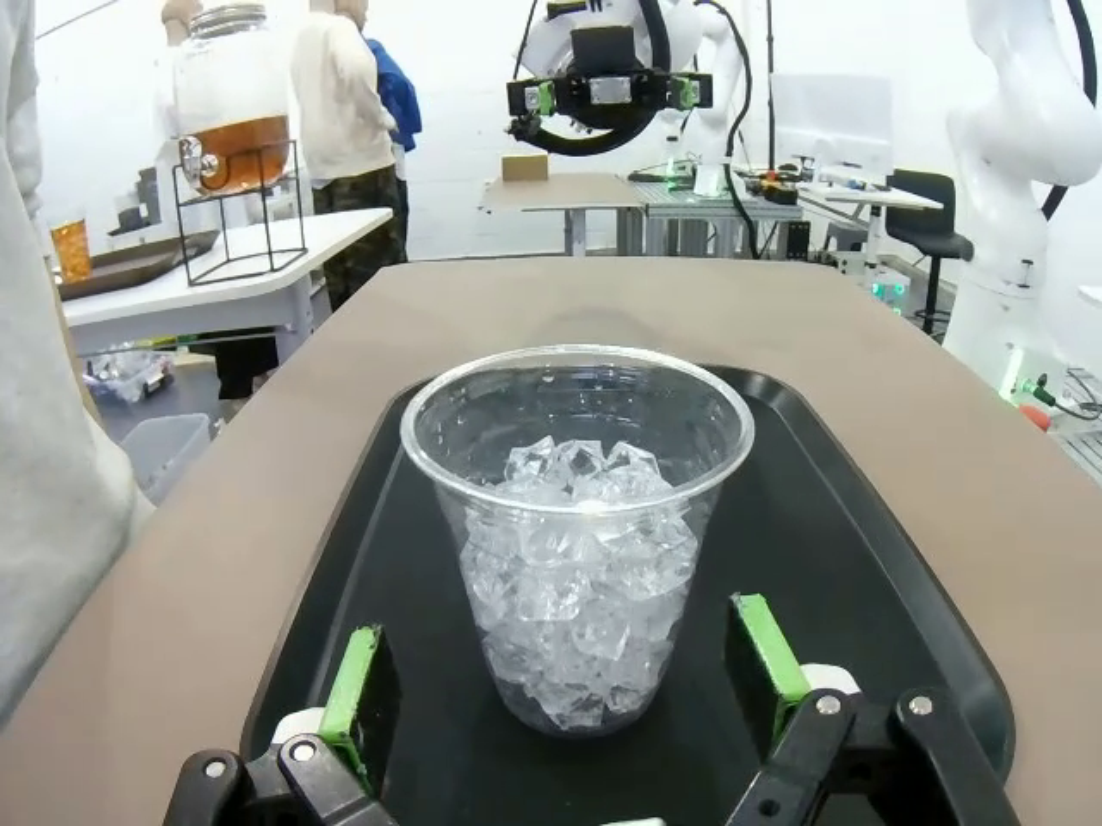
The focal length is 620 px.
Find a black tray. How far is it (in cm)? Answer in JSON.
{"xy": [801, 534], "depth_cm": 28.6}
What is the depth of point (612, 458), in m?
0.20
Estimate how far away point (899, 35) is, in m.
3.04
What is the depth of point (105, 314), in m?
0.68
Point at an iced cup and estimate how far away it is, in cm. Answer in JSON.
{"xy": [575, 460], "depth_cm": 19.8}
